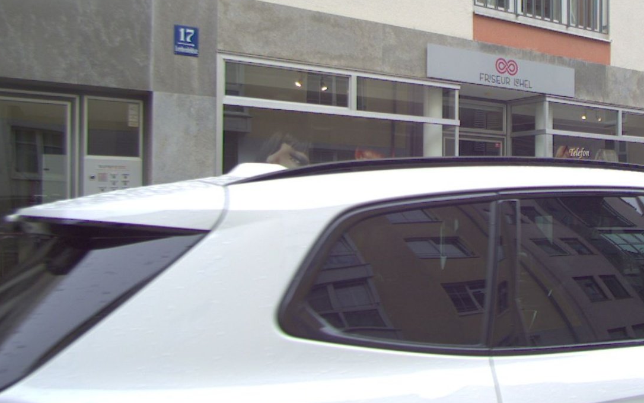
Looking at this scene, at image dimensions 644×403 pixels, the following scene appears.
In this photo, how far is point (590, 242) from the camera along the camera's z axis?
1.57 metres

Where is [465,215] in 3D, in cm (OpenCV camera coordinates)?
(38, 3, 143)

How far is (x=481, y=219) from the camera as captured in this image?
1416mm

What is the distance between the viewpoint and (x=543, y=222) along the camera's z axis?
1516 mm

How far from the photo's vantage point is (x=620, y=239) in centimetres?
161

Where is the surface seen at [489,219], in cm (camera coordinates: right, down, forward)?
(44, 5, 142)

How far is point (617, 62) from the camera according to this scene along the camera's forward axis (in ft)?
23.9

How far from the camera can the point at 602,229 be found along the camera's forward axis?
5.19 feet

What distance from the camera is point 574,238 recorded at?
1.52 metres

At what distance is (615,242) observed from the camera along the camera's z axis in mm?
1589

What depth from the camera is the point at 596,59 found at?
7.15m
